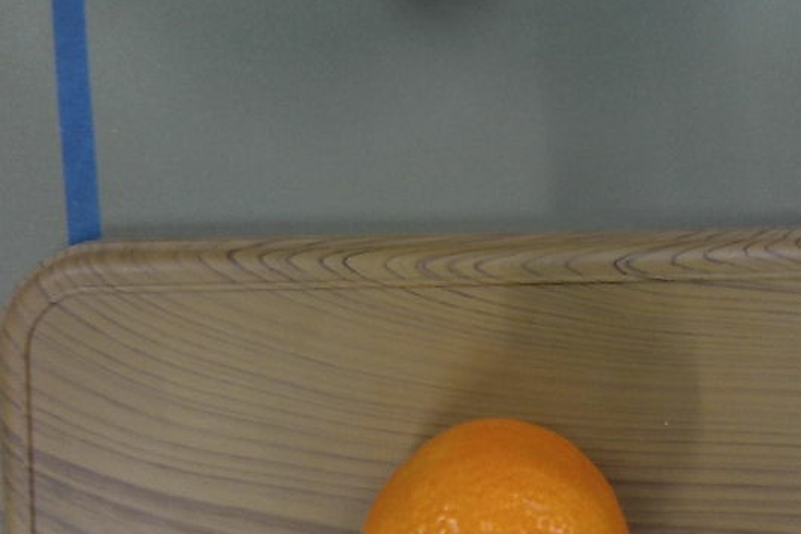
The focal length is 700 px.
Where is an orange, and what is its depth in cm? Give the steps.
Location: (499, 510)
Edges: (372, 506), (618, 506)
Size in pixels = 618 - 372 = 246 px
Real size: about 6.3 cm
Depth = focal length * real size / size in pixels = 700 * 6.3 / 246 = 17.9 cm
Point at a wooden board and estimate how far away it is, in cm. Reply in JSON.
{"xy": [216, 398], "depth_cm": 21.0}
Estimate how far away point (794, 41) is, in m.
0.224
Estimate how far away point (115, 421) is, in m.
0.210
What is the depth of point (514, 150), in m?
0.222
